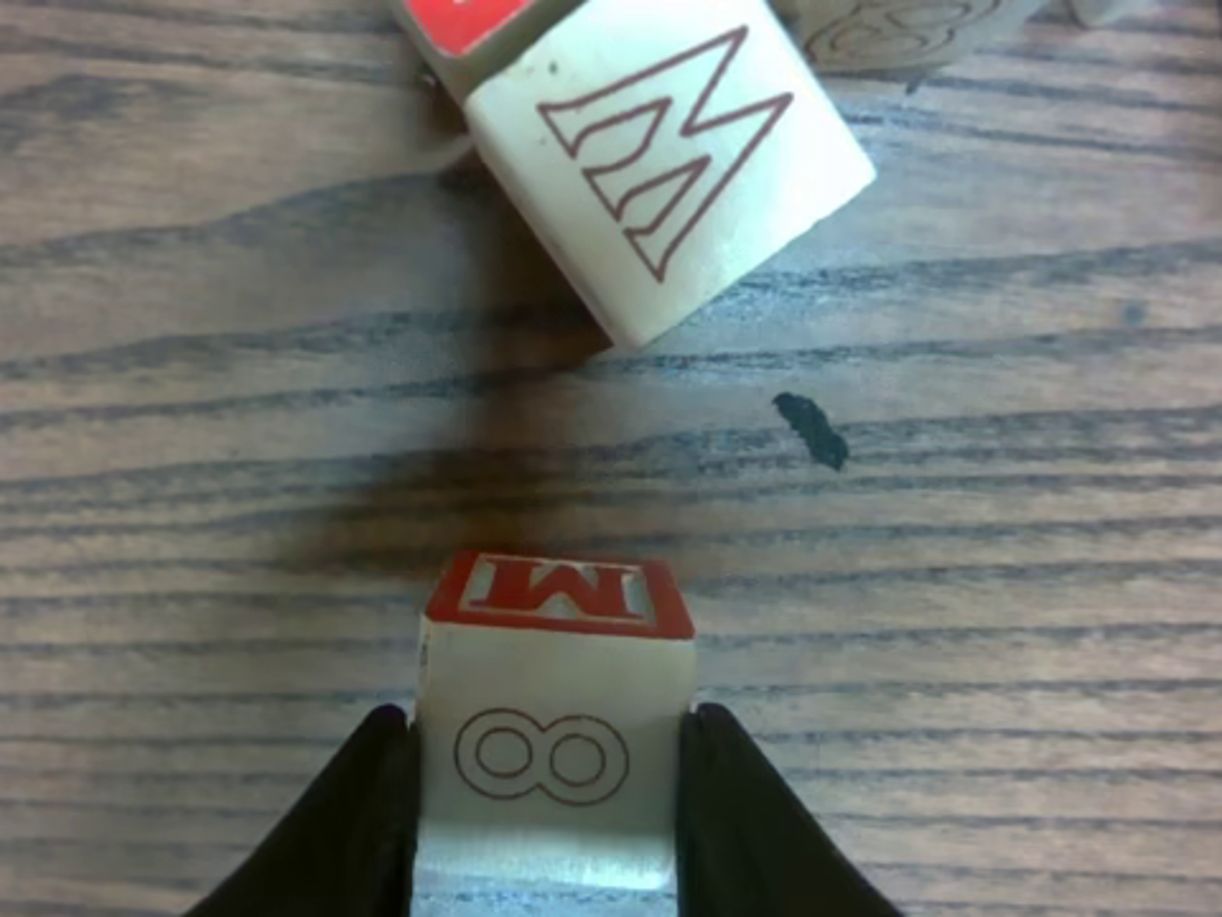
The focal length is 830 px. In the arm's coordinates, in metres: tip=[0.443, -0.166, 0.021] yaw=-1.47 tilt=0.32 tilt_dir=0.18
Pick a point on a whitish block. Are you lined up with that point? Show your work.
Whitish block: pixel (673, 154)
Where the gripper would land: (528, 753)
Offset right in the picture ≈ 0.014 m
Offset up in the picture ≈ 0.065 m
Picture right, in the arm's axes = (cos(yaw), sin(yaw)) = (cos(-1.47), sin(-1.47)) = (0.101, -0.995)
Picture up, in the arm's axes = (-sin(yaw), cos(yaw)) = (0.995, 0.101)
Move = offset right * picture right + offset up * picture up = 0.014 * (0.101, -0.995) + 0.065 * (0.995, 0.101) = (0.066, -0.007) m
New position = tip + move = (0.443, -0.166) + (0.066, -0.007) = (0.509, -0.173) m
Length of the move = sqrt(0.066^2 + (-0.007)^2) = 0.066 m
Lined up (within 0.02 m)? 0.066 >= 0.02, so no
